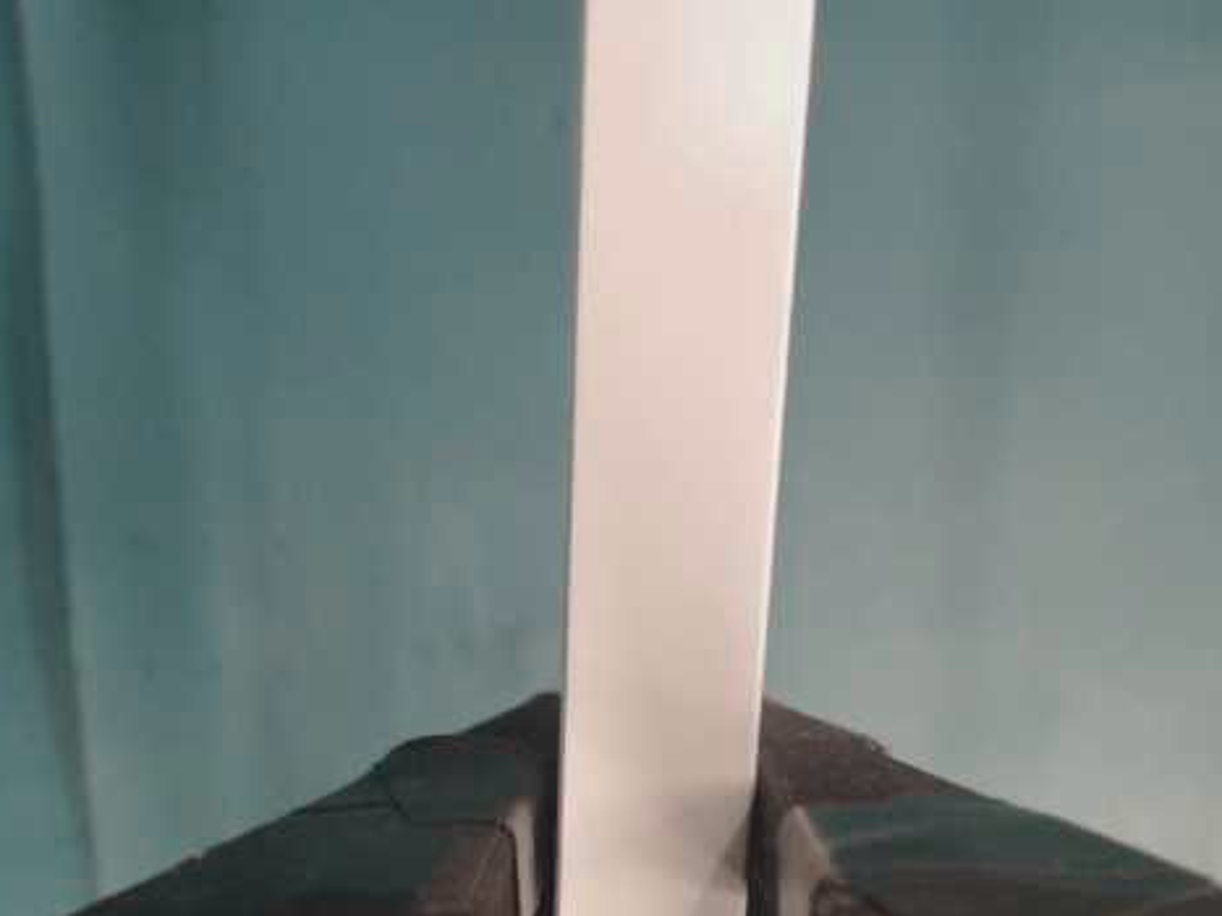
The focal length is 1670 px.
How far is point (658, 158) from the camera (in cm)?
11.4
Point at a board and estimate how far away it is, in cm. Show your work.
Pixel: (679, 396)
Edge pixels: (568, 592), (769, 599)
Size in the image = √((769 - 568)² + (599 - 592)²) = 201 px
Actual size ≈ 1.5 cm
Distance = focal length × actual size / size in the image = 1670 × 1.5 / 201 = 12.5 cm
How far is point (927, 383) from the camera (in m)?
0.458
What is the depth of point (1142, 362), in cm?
45.4
